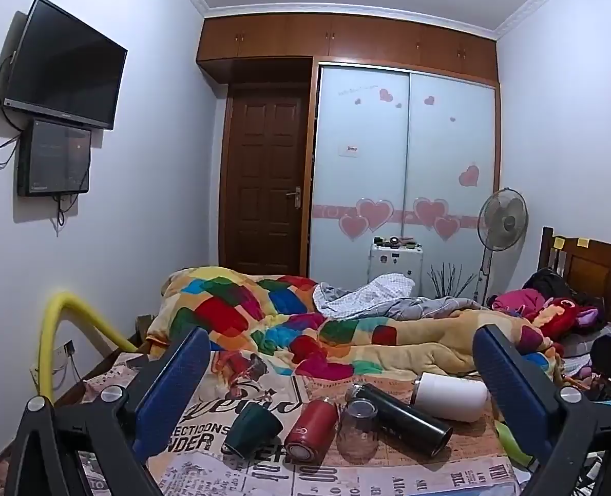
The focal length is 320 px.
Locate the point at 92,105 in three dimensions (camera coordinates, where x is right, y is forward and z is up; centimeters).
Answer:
(-100.8, 110.1, 63.0)

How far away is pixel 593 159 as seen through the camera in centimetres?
106.1

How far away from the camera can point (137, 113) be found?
1602 mm

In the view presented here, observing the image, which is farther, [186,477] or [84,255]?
[84,255]

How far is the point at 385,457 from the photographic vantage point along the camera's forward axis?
1.395 ft

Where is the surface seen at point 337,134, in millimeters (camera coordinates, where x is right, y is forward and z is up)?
(228, 2286, 865)

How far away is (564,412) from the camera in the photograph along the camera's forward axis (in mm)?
56

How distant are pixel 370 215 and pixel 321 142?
668 millimetres

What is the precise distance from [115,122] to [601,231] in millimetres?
2590

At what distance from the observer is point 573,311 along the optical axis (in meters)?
0.896

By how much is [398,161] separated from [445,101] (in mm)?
653

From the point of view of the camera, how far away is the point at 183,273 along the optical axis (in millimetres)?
1240

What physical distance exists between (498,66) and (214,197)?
9.600ft

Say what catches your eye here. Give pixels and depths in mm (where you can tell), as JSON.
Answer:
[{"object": "dark green cup", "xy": [252, 429], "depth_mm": 438}, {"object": "clear glass", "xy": [359, 431]}, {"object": "red bottle", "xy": [311, 431], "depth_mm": 435}, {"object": "fan", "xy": [503, 220], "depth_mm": 1741}, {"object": "black flask", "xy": [405, 418], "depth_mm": 448}, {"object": "white bottle", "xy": [452, 396], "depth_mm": 474}]

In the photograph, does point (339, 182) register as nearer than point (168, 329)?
No

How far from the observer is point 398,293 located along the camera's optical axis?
119.5 cm

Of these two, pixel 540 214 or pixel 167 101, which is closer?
pixel 540 214

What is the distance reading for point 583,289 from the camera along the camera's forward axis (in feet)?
3.627
